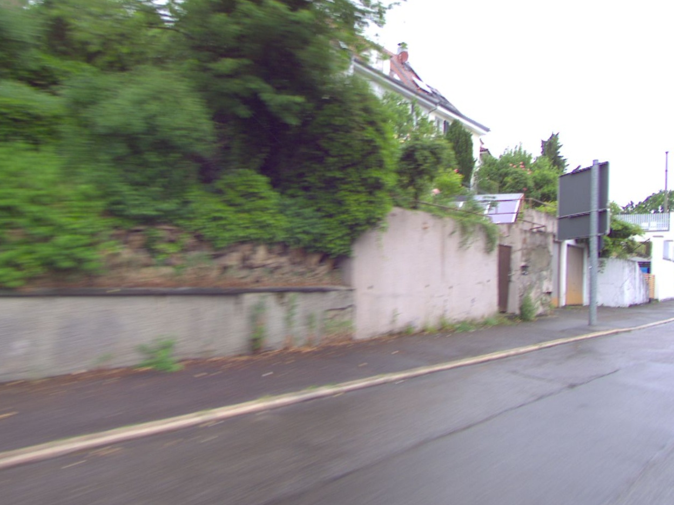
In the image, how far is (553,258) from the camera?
58.8ft

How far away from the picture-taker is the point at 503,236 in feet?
58.5

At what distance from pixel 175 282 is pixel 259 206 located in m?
2.00

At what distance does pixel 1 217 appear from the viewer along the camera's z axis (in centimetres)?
578

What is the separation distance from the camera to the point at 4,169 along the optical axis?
5.91 meters

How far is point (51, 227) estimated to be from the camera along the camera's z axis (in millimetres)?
6266

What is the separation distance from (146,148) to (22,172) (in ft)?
5.74

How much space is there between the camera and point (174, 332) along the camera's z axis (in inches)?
285

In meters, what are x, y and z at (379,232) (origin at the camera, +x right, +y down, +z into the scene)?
(0.82, -0.37, 11.03)

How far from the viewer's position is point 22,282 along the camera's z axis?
19.6ft

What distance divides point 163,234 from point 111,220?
2.70ft

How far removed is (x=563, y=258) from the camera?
21.3 meters

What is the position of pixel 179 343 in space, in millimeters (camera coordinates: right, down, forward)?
(-2232, 1257, 7381)

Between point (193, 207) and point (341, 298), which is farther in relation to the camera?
point (341, 298)

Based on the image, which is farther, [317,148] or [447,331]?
[447,331]

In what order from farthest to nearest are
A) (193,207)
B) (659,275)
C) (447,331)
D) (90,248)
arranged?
(659,275), (447,331), (193,207), (90,248)

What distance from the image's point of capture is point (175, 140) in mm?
7092

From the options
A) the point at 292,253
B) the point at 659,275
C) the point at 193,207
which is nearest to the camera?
the point at 193,207

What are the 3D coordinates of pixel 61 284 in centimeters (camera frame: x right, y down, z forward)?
(-347, 39, 636)

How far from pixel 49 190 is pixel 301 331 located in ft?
15.4

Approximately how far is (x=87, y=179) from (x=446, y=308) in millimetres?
8728

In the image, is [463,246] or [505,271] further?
[505,271]

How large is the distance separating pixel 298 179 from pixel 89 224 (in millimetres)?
4502
